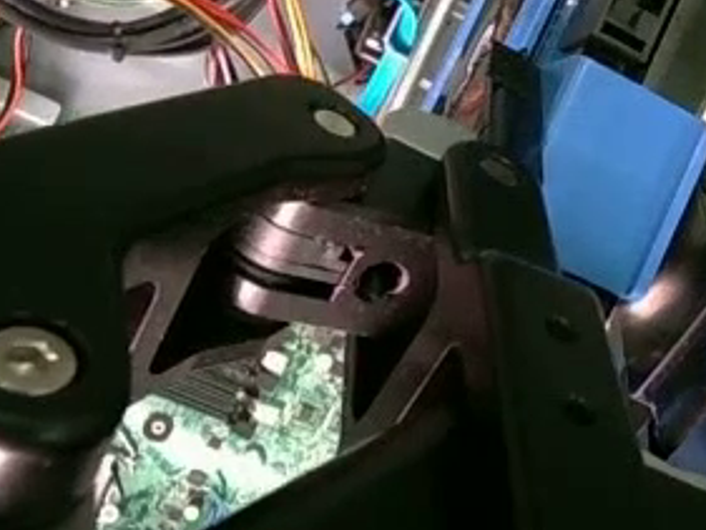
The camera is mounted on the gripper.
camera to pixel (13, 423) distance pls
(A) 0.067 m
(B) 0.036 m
(A) 0.067 m
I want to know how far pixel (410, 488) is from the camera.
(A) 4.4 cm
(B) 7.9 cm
(B) 7.9 cm
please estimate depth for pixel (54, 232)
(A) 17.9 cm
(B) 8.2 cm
(B) 8.2 cm
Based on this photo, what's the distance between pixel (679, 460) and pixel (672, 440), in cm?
0.4 cm
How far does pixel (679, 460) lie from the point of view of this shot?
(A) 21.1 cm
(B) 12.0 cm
(B) 12.0 cm
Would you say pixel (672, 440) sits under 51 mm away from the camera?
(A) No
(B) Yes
(A) No
